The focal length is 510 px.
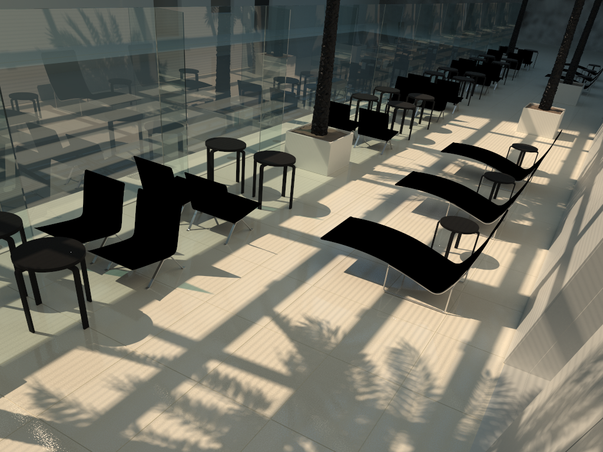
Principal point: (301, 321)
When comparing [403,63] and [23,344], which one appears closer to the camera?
[23,344]

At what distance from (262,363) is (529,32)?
4355 cm

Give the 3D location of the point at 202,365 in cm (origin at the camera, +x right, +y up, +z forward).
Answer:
(-99, -44, 511)

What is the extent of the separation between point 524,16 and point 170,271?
1676 inches

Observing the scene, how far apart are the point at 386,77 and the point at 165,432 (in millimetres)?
13034

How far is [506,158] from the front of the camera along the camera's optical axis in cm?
1086

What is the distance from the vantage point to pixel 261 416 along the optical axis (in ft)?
15.2

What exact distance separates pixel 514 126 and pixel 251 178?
9.62m

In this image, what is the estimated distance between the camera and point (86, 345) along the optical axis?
5.18 metres

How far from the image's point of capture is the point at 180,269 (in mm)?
6587

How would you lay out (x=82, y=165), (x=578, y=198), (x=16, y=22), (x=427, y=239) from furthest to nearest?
(x=578, y=198) → (x=427, y=239) → (x=82, y=165) → (x=16, y=22)

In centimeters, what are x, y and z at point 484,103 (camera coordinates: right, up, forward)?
(622, 743, 1748)

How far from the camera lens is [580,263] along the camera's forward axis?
4800 millimetres

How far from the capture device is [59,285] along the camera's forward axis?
6.01 meters

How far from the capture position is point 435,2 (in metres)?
40.0

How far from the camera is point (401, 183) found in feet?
28.6

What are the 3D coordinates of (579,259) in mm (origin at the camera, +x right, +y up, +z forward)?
(2695, 597, 4973)

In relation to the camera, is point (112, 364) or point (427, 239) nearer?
point (112, 364)

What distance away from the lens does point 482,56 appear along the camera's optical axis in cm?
2211

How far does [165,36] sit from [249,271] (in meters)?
3.65

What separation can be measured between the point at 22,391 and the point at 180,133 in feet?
16.1

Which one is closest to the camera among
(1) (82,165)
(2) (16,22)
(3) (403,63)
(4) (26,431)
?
(4) (26,431)

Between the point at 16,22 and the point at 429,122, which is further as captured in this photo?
the point at 429,122
